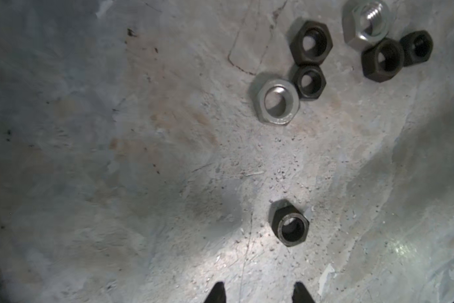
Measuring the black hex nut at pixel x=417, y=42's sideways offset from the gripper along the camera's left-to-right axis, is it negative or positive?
positive
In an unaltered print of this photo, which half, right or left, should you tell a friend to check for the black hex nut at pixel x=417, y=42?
right
